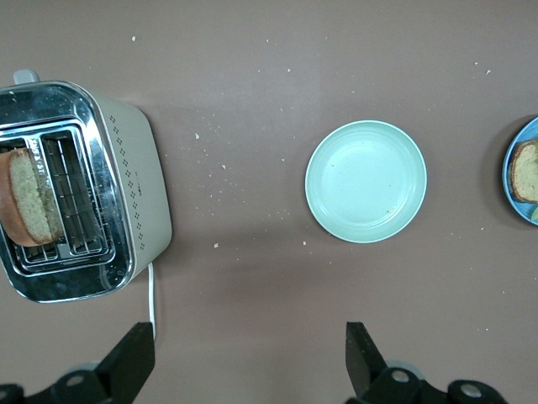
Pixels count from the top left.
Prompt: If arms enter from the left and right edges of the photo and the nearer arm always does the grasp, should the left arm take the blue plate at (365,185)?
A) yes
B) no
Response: B

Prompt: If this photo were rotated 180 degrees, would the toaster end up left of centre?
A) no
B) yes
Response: A

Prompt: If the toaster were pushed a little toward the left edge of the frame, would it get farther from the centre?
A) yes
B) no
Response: A

